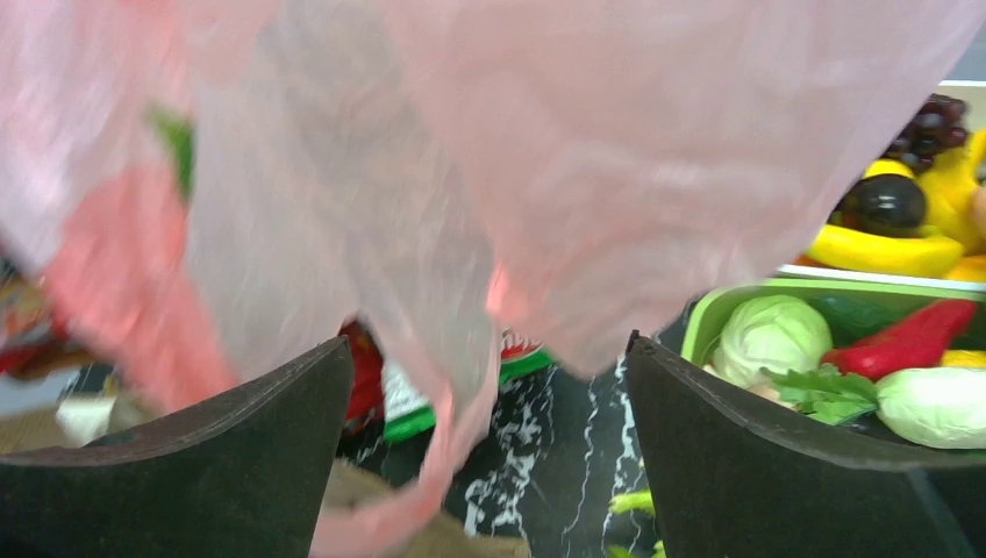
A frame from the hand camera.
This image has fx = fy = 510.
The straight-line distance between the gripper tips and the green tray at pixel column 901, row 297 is 44.6 cm.
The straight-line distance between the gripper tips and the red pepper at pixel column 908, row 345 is 37.5 cm.
